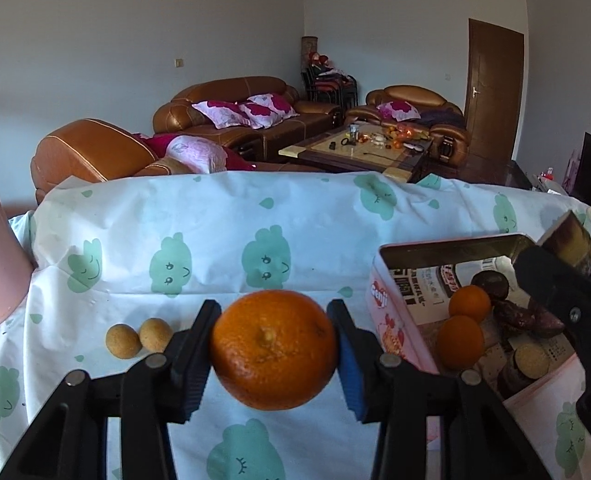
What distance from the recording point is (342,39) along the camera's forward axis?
3.508 meters

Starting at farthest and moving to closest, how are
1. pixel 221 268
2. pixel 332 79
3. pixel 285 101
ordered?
pixel 332 79 → pixel 285 101 → pixel 221 268

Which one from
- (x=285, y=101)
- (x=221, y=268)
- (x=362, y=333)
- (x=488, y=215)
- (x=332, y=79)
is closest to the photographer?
(x=362, y=333)

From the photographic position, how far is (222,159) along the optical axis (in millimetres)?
1284

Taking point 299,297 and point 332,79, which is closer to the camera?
point 299,297

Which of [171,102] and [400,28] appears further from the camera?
[400,28]

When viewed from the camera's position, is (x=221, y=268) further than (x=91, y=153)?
No

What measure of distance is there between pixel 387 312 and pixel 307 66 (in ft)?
14.515

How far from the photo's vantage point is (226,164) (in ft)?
4.371

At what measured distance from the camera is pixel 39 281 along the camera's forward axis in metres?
0.186

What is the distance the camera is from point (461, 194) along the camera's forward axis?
0.920ft

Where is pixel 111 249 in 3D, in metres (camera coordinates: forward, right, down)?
(0.237, -0.182, 0.010)

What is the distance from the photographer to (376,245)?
0.261 meters

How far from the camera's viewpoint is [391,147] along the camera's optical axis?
1771 millimetres

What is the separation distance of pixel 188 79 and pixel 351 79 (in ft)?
8.192

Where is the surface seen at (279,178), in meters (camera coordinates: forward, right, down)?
(0.279, -0.016, -0.062)

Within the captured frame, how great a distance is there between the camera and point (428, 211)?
26.3cm

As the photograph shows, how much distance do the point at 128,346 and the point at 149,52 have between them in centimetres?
271.4

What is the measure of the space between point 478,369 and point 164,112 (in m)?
2.650

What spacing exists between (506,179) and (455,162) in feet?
3.098

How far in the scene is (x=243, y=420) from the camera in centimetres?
14.3

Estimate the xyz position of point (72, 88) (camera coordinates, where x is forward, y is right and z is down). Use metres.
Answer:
(1.404, -1.678, -1.171)

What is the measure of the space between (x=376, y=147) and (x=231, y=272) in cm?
174.6
